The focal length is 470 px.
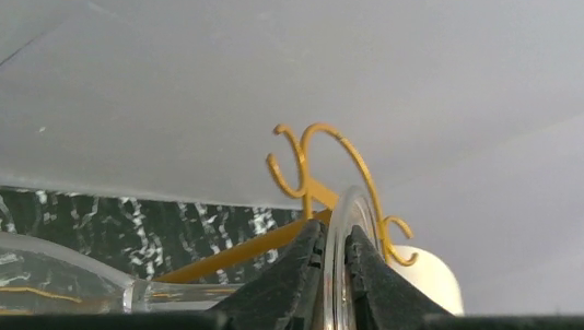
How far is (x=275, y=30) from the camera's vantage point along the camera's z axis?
14.43 inches

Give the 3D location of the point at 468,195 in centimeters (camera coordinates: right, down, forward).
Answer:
(35.6, 6.0, 91.8)

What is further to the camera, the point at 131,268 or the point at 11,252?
the point at 131,268

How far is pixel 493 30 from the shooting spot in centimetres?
45.1

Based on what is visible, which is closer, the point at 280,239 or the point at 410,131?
the point at 280,239

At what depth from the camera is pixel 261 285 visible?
92 millimetres

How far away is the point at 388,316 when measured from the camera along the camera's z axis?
0.239 feet

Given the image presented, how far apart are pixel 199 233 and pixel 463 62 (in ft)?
1.338

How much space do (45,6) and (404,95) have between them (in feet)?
1.204

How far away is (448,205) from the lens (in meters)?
0.937

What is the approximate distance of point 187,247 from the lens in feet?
2.079

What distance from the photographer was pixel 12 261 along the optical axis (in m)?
0.392

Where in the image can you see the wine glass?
(28,275)

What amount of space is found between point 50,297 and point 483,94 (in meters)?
0.534

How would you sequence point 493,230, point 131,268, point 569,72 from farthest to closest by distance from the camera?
1. point 493,230
2. point 569,72
3. point 131,268

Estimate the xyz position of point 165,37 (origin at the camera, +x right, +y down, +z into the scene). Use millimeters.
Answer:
(-87, -89, 344)

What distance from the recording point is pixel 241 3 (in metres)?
0.332

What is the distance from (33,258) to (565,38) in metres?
0.578
